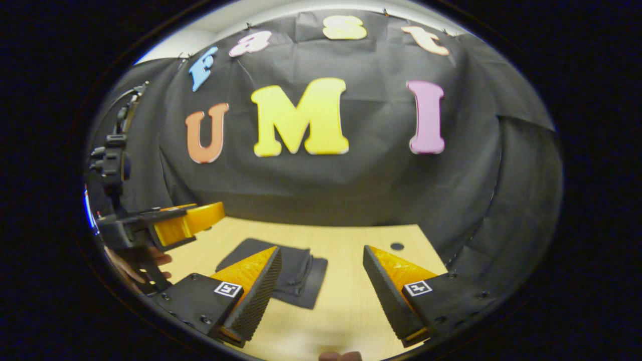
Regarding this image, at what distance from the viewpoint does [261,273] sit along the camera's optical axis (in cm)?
9.4

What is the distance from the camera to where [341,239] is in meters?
0.585

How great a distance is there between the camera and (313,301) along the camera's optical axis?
1.015 ft

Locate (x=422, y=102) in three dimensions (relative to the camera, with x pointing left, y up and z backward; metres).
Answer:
(-0.350, 0.330, -0.413)

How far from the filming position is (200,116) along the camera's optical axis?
0.499 meters

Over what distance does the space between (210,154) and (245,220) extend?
392mm

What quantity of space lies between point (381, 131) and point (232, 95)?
601 millimetres

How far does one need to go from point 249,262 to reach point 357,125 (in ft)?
1.667

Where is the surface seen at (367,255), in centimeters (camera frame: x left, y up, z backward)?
(-4.2, -7.4, -13.1)

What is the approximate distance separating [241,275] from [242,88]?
70.0 cm

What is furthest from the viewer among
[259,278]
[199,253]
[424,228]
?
[424,228]

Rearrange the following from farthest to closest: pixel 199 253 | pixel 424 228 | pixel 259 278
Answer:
pixel 424 228, pixel 199 253, pixel 259 278

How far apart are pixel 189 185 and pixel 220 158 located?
29.9 centimetres

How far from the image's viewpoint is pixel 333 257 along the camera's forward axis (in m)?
0.492

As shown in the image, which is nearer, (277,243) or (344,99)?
(344,99)

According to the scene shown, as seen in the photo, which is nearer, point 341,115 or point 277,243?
point 341,115

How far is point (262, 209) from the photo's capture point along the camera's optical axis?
67.4cm

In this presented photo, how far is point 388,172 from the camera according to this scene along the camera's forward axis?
20.62 inches

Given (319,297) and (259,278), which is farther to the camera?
(319,297)

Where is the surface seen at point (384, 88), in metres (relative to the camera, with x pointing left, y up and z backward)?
(-0.213, 0.374, -0.429)

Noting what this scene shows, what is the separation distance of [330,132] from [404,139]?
252 mm

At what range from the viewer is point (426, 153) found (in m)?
0.480

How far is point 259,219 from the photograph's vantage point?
70.5 centimetres
